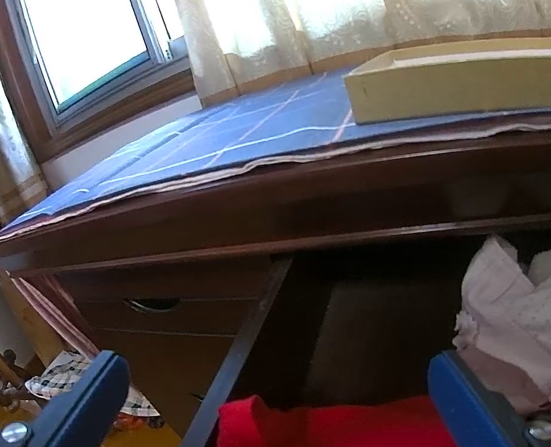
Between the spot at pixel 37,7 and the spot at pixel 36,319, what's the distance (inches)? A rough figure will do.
roughly 47 in
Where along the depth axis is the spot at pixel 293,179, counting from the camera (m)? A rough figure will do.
roughly 0.19 m
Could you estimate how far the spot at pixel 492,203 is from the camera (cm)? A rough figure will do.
roughly 17 cm
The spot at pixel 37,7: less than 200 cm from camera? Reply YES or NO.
YES
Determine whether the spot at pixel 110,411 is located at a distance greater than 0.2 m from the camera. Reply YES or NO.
NO
